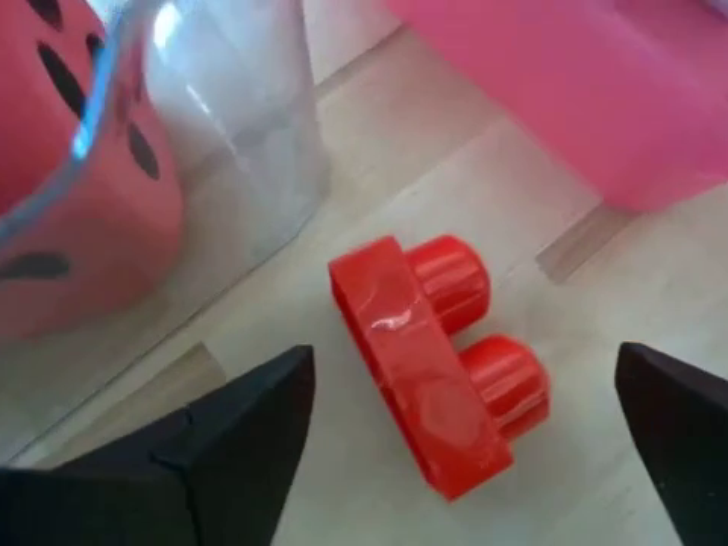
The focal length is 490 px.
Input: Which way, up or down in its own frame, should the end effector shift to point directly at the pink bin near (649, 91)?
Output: up
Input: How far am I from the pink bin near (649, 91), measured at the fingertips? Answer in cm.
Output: 7.0 cm
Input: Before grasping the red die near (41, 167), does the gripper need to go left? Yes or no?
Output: yes
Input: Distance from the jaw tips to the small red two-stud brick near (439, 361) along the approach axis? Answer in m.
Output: 0.005 m
